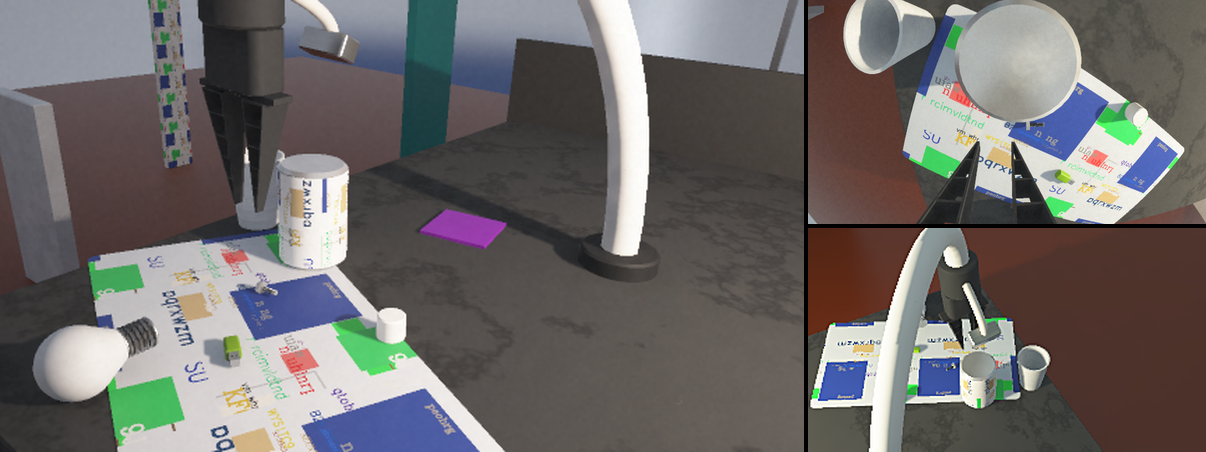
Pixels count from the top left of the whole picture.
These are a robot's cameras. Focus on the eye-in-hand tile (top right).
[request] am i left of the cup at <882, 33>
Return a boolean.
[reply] false
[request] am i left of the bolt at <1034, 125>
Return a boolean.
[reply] true
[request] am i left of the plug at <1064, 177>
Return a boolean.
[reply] true
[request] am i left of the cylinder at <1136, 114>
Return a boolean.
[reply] true
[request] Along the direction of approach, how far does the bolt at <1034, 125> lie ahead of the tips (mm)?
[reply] roughly 68 millimetres
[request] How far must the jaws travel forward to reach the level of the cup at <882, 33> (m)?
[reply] roughly 0.048 metres
